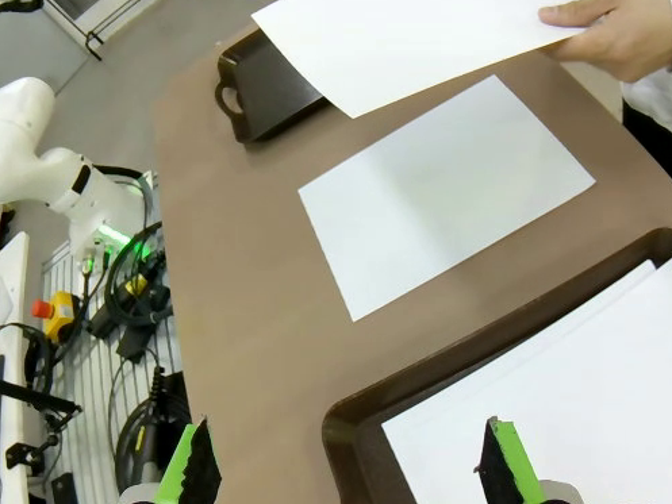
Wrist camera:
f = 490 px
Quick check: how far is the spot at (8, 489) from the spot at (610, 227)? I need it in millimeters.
I get 1103 mm.

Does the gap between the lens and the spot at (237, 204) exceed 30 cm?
Yep

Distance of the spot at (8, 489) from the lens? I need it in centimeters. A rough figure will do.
It's 74 cm away.

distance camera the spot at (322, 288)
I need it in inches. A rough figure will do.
Maybe 21 in.

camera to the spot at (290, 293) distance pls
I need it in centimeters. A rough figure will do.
It's 56 cm away.

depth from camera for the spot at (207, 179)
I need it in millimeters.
Estimated at 726 mm.

